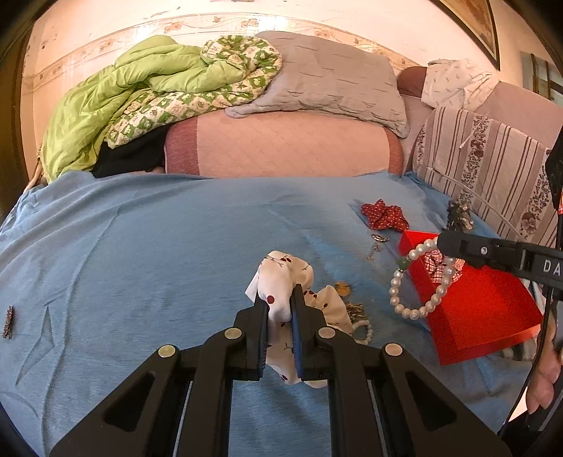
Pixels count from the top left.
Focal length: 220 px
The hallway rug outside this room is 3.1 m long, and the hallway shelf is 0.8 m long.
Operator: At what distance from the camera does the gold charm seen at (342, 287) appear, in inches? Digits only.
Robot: 9.9
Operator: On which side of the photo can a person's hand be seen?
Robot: The right side
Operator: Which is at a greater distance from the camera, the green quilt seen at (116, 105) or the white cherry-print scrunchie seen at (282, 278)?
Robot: green quilt
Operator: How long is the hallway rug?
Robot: 3.1 m
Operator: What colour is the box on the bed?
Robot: Red
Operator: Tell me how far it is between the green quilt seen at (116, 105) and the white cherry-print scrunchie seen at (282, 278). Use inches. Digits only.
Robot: 27.1
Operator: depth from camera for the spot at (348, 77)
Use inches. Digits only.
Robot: 22.0
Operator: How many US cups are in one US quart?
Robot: 4 cups
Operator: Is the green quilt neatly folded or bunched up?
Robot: The green quilt is bunched up in a loose heap.
